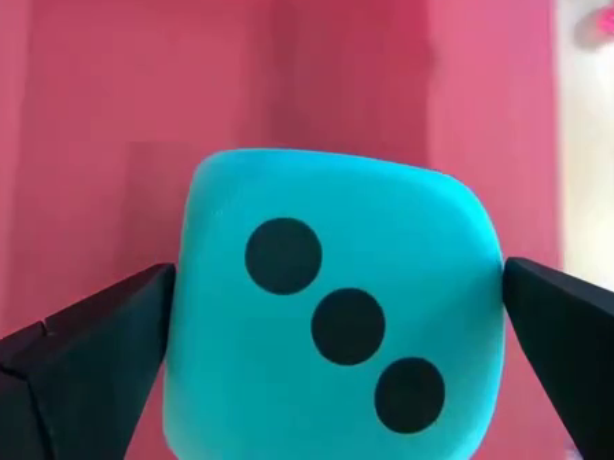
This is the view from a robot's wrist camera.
* **viewer distance to the teal die at [338, 311]:** 0.098 meters
* **the teal die at [338, 311] lateral displacement:** 0.004 meters left
